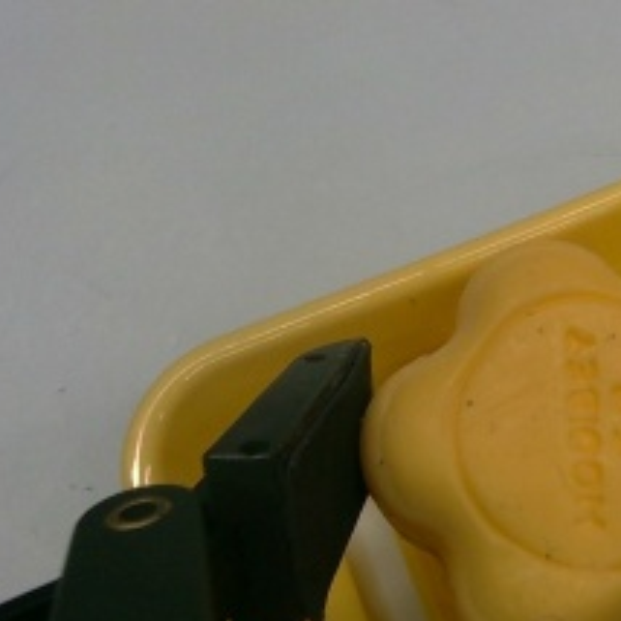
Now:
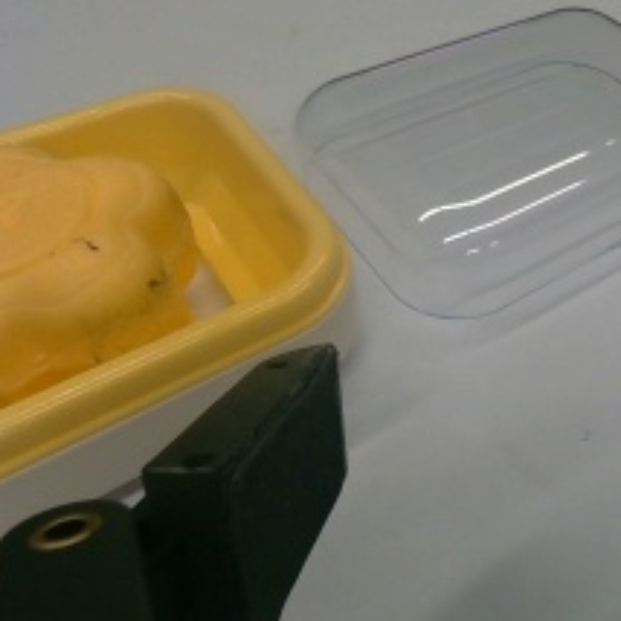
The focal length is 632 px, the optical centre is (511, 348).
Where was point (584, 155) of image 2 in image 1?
out of view
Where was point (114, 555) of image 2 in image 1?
on the gripper
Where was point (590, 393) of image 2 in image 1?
out of view
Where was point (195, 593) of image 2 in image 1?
on the gripper
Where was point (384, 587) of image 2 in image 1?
out of view
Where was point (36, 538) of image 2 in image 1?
on the gripper
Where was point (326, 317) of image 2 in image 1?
out of view
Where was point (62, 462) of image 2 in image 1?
out of view
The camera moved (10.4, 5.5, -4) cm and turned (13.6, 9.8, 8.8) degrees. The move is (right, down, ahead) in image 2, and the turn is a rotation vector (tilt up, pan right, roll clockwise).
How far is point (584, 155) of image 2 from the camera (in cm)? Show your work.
In image 1: out of view, so can't triangulate
Estimated depth ≈ 22.0 cm
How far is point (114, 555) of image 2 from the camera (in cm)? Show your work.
In image 1: it moves with the camera, so can't triangulate
Estimated depth ≈ 5.7 cm
